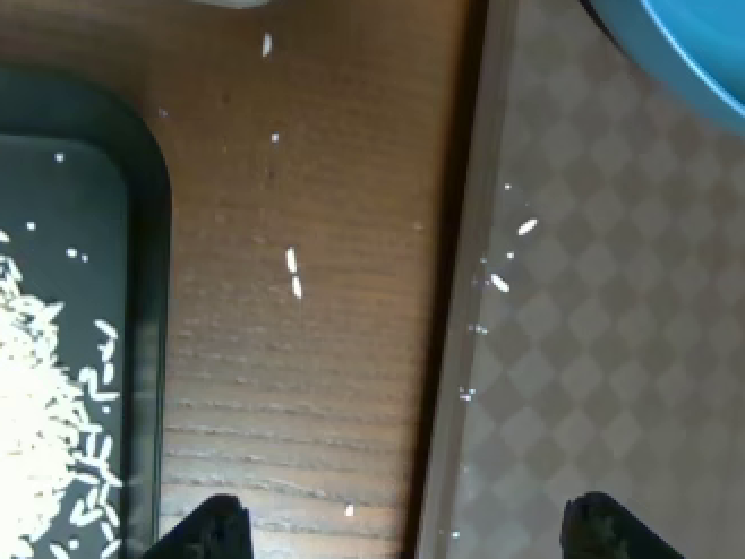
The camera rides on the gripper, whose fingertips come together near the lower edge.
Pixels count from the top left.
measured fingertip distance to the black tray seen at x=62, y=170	136 millimeters.
